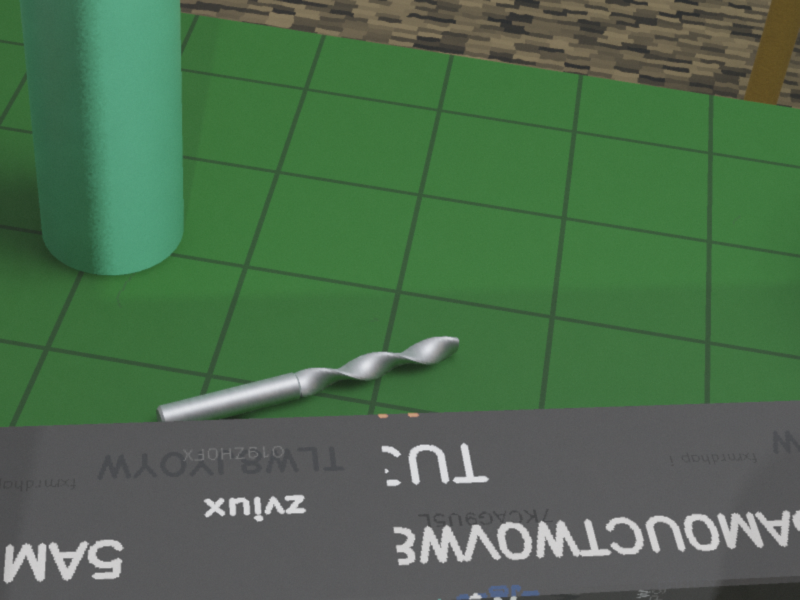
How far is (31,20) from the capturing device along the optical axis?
33.2 cm

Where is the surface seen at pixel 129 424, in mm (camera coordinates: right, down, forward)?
(-50, 23, 293)

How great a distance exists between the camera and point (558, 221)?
0.403 m

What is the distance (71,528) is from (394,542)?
5.6cm

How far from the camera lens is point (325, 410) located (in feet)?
1.147

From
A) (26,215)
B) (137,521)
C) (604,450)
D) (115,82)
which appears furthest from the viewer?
(26,215)

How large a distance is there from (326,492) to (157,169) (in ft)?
0.350

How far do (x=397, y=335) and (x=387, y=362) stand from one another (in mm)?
14

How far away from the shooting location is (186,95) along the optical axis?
0.429 metres

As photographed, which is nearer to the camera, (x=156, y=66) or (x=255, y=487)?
(x=255, y=487)

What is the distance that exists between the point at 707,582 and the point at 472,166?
0.167 meters

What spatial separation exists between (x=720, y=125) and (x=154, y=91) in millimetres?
171

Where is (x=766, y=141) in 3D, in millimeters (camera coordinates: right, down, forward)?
(101, -44, 436)

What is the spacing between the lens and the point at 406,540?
10.97 inches

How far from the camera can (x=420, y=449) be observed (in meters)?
0.294

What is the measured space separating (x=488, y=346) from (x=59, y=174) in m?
0.105

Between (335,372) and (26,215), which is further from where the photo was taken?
(26,215)

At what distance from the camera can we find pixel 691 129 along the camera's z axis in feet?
1.433

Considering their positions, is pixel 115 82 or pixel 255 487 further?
pixel 115 82

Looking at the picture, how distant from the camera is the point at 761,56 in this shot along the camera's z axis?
4.316ft

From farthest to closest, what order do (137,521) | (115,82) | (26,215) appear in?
(26,215)
(115,82)
(137,521)

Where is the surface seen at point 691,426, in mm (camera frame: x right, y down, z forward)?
(56, 24, 304)

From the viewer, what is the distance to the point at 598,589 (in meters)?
0.275
